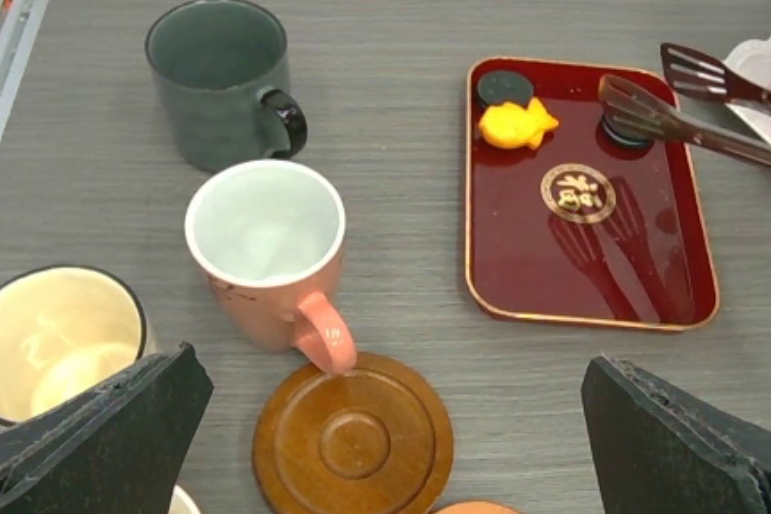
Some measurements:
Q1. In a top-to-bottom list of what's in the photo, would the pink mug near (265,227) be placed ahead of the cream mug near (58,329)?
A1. yes

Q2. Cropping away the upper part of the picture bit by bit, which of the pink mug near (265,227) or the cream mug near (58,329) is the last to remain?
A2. the cream mug

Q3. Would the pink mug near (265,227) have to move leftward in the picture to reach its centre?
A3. no

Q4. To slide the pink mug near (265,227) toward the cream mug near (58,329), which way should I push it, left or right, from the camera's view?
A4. left

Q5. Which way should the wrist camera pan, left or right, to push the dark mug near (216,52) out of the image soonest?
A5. right

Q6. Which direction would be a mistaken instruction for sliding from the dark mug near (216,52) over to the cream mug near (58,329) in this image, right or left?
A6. right

